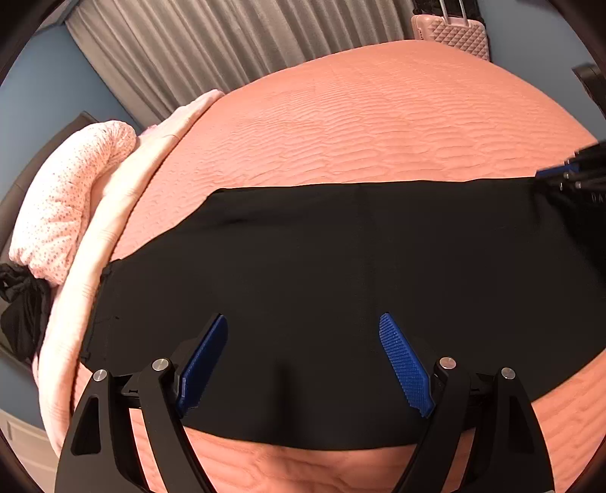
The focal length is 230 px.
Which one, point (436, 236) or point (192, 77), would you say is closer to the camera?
point (436, 236)

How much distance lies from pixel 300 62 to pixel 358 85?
3.752ft

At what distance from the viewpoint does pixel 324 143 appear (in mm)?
308

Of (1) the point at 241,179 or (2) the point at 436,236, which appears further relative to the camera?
(1) the point at 241,179

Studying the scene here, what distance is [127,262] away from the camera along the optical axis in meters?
0.326

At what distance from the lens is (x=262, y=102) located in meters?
0.564

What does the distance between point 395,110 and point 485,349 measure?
358 mm

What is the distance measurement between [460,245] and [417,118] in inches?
9.33

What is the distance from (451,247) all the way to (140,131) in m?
2.409

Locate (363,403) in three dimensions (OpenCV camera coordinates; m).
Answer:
(0.036, 0.092, 0.123)

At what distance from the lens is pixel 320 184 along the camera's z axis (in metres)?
0.242

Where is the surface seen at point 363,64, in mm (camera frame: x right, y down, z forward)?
(183, -602, 543)

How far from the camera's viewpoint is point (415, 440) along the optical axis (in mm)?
96

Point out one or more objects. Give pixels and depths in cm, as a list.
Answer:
- bed [378, 125]: 29.3 cm
- black pants [322, 273]: 18.7 cm

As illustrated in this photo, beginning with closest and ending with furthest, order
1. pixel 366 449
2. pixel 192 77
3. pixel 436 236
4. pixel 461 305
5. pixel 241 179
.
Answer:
pixel 366 449, pixel 461 305, pixel 436 236, pixel 241 179, pixel 192 77

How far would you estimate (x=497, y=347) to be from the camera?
0.106 m

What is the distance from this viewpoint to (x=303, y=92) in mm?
492

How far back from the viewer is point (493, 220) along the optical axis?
0.502ft
